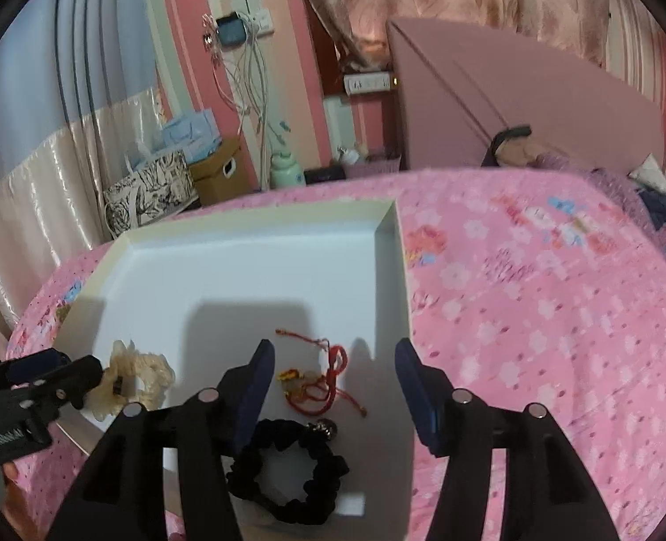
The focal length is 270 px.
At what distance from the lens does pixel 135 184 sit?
49.3 cm

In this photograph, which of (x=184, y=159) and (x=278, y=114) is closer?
(x=184, y=159)

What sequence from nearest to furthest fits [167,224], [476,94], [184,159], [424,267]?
1. [424,267]
2. [167,224]
3. [184,159]
4. [476,94]

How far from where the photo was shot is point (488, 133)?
2.312ft

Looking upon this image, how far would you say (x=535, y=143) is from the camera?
0.668 metres

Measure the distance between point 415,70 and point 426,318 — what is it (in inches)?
30.36

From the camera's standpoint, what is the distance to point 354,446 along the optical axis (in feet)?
0.407

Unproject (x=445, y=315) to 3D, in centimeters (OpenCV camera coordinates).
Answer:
(7.6, 3.0, 17.1)

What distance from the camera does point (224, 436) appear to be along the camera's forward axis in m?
0.061

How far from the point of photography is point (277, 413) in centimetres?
14.3

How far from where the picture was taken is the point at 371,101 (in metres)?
0.778

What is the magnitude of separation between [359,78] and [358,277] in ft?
2.518

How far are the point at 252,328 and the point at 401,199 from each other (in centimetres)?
18.9

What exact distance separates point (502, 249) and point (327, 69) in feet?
2.653

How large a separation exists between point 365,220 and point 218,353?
16.1 cm

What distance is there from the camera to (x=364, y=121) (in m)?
0.830

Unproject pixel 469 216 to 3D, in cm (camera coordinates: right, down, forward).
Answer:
(12.8, -5.1, 23.0)

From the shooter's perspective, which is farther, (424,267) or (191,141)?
(191,141)

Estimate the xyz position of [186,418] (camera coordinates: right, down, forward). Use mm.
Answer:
(-42, 42, 61)

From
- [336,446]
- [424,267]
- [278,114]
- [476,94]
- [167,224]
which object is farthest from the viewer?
[278,114]

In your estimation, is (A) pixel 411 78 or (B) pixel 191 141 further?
(B) pixel 191 141

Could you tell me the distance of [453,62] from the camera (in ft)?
1.910
